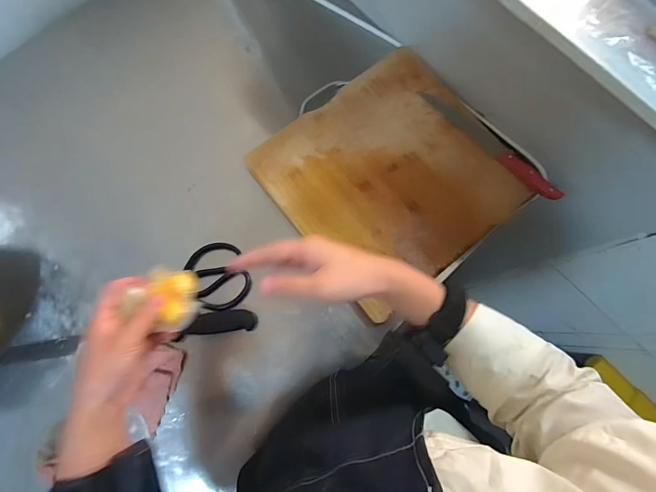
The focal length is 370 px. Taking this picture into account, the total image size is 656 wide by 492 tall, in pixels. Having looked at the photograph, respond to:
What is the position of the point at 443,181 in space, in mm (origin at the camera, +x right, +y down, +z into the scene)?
(185, -104, 594)

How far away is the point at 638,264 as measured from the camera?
617 mm

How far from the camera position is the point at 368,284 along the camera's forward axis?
338 millimetres

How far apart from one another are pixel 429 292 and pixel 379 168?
1.007 feet

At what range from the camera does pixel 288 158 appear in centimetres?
59.8

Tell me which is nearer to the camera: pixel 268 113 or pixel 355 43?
pixel 355 43

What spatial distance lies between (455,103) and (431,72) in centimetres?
7.2

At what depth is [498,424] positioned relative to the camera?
1.189 ft

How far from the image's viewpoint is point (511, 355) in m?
0.333

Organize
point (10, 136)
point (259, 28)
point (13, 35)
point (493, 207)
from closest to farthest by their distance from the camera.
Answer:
point (493, 207), point (13, 35), point (10, 136), point (259, 28)

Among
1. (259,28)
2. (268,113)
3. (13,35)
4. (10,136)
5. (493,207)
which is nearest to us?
(493,207)

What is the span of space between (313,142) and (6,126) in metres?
0.633

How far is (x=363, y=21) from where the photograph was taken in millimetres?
685

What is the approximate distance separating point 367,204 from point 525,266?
48.6 centimetres

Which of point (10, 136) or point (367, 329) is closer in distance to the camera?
point (367, 329)

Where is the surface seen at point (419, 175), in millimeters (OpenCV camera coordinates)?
(148, -115, 599)

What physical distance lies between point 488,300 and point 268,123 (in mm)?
789

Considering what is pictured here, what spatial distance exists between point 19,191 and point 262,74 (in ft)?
2.064

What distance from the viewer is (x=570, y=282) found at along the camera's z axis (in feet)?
2.567

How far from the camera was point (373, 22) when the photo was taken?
0.676 meters

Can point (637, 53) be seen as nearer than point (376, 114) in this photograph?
Yes

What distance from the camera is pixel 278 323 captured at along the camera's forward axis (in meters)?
0.568

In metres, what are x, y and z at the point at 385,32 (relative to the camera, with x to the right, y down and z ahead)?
(0.105, -0.391, 0.677)
